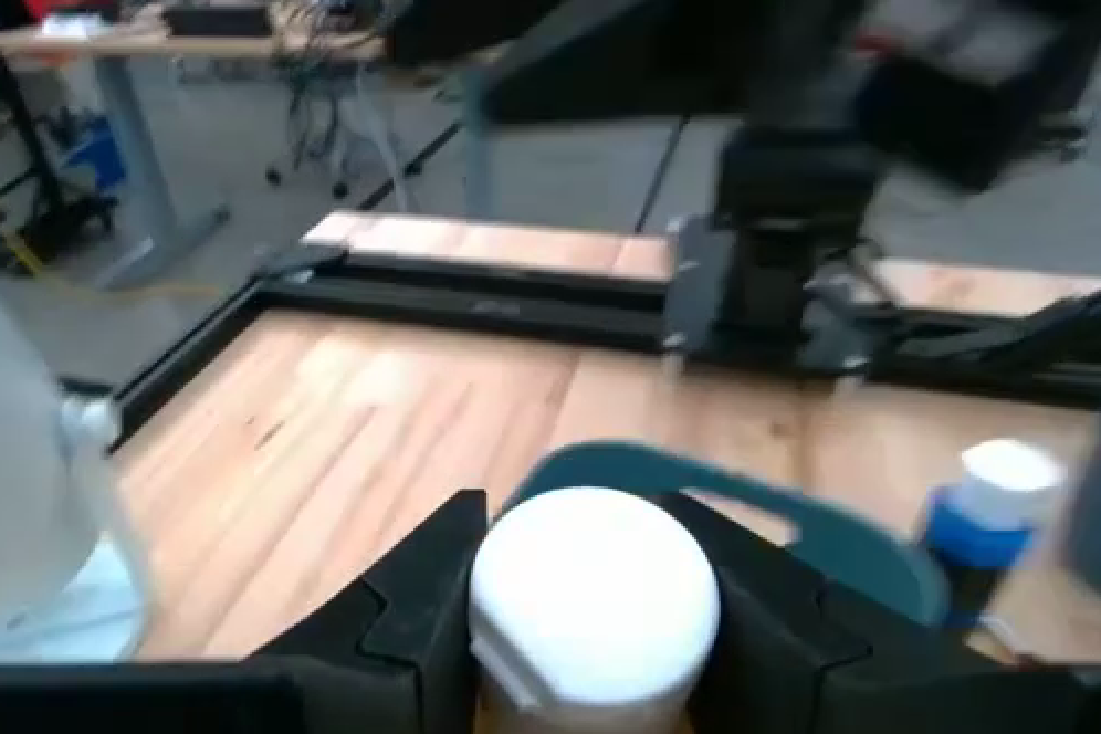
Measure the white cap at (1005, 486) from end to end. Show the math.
True size ~ 3.3 cm
Opposite edges: (992, 528), (1021, 442)
Apparent size = sqrt((1021 - 992)**2 + (528 - 442)**2) = 91 px
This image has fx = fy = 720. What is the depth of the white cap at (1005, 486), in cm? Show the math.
Distance from the camera = focal length * true size / apparent size = 720 * 3.3 / 91 = 26.1 cm
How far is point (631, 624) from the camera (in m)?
0.077
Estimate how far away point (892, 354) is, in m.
0.442
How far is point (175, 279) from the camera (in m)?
2.458
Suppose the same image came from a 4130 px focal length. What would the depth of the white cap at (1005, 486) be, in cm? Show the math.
Distance from the camera = focal length * true size / apparent size = 4130 * 3.3 / 91 = 149.8 cm
